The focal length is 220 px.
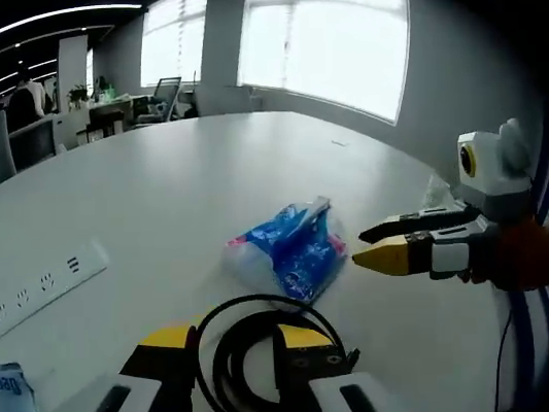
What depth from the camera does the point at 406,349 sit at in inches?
6.01

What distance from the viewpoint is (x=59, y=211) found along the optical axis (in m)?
0.239

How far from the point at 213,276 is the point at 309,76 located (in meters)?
2.156

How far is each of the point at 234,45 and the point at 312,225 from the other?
2.704m

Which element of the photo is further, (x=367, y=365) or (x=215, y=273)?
(x=215, y=273)

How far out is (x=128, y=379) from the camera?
0.146ft

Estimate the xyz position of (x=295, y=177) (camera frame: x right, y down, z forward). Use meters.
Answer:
(0.039, -0.053, 0.407)

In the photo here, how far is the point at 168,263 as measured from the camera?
206mm

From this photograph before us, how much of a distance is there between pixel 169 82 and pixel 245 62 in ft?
3.168

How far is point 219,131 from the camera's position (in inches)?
24.55

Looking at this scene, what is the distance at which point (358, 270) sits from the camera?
0.236 metres

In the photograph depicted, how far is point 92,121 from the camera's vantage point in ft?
6.292

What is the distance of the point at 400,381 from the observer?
12.5cm

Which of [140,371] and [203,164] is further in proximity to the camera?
[203,164]

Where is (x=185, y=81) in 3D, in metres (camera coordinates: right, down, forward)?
(-1.236, -1.888, 2.701)

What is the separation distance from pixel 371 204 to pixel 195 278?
31.7 cm

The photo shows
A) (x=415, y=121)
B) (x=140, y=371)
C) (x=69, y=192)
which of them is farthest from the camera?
(x=415, y=121)
